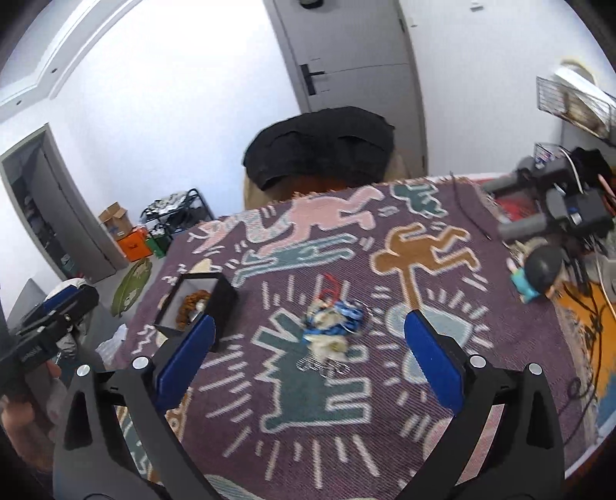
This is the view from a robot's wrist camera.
Question: Tell me the distance between the surface at (356, 427) and the surface at (163, 184). A rough figure will do.
Answer: The distance is about 2261 mm.

Question: Tell me the distance between the surface at (494, 335) and the surface at (302, 380). A rough figure will do.
Answer: The distance is about 250 mm.

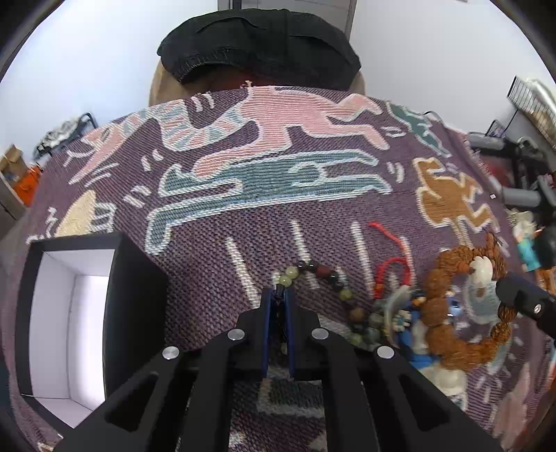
Question: Tell me the distance between the surface at (206, 78) and the surface at (106, 198). A rough figure will do.
Answer: The distance is about 314 mm.

Question: Tell me the distance between the surface at (274, 209) and the surface at (394, 78). A rough figure will do.
Answer: The distance is about 1211 mm.

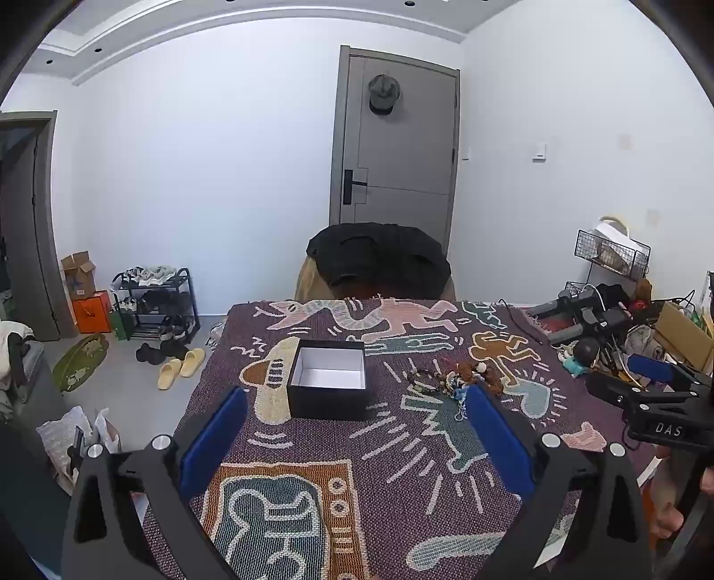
Question: Tell me the distance between the surface at (495, 159) and the surface at (561, 216). A rough figure will do.
Answer: The distance is about 608 mm.

Question: Tell me the distance between the surface at (395, 404) and the surface at (520, 182). A rough figure will do.
Answer: The distance is about 1317 mm.

